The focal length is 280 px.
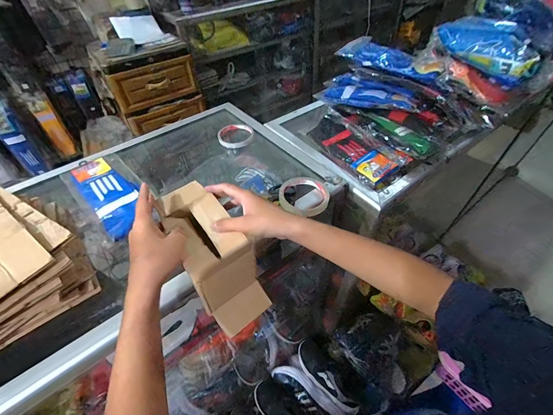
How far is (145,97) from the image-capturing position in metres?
1.448

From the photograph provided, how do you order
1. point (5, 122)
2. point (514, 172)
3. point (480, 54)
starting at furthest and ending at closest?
point (514, 172) > point (5, 122) > point (480, 54)

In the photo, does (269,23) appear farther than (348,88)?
Yes

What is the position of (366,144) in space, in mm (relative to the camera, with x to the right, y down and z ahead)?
(203, -143, 625)

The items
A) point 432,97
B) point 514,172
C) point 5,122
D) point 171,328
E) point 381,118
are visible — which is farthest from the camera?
point 514,172

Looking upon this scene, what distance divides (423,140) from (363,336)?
0.753m

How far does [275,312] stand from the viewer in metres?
1.109

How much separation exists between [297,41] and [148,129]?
1223 mm

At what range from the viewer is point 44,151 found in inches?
62.87

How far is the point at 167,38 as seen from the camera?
4.837ft

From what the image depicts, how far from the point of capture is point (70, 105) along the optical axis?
154.5 centimetres

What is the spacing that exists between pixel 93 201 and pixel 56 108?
1.406 meters

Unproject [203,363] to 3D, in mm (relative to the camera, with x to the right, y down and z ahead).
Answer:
(-178, 382, 702)

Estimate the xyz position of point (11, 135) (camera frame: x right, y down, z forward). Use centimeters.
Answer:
(-131.1, -35.6, 142.2)

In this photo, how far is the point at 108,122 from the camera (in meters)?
1.570

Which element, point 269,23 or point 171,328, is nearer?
point 171,328

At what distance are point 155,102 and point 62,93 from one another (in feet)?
1.658

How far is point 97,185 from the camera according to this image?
54.9 centimetres

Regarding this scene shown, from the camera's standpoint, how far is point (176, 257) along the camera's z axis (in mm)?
346

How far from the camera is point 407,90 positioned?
0.611 m

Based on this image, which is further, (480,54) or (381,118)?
(480,54)

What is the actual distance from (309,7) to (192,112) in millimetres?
1102

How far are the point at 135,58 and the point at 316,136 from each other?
1.146 metres
